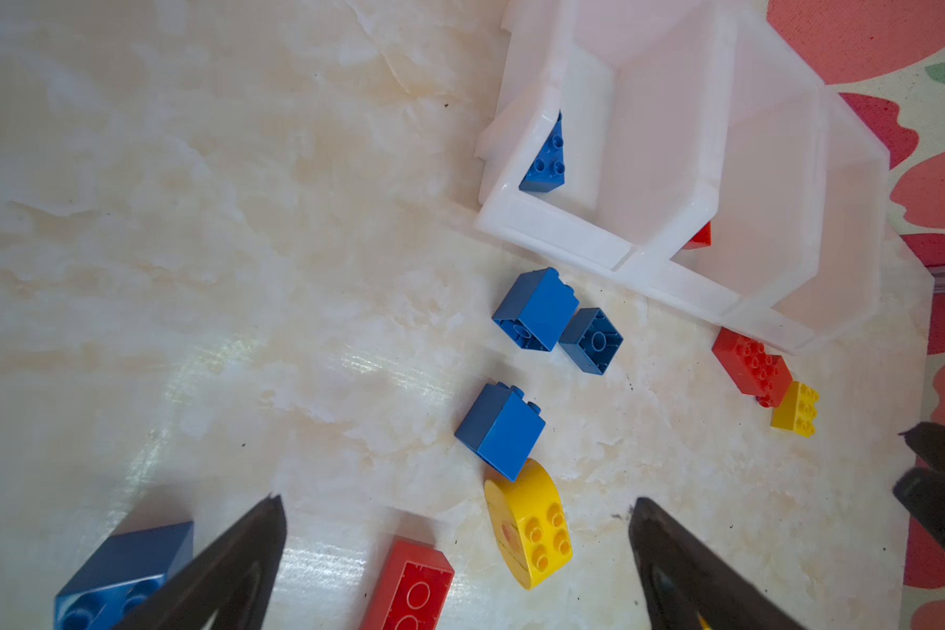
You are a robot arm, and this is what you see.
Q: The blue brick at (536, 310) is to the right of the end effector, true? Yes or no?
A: yes
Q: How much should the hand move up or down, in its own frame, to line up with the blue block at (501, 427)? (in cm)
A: 5.8 down
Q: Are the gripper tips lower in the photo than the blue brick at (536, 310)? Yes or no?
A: yes
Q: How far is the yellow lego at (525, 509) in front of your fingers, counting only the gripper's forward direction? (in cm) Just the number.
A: 7.0
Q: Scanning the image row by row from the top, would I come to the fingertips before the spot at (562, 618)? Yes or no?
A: yes
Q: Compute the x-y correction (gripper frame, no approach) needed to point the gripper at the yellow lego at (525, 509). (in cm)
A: 3.8 right / 9.5 down
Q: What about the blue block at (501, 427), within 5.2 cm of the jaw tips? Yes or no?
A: no
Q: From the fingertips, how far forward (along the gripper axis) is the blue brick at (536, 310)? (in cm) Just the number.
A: 12.9
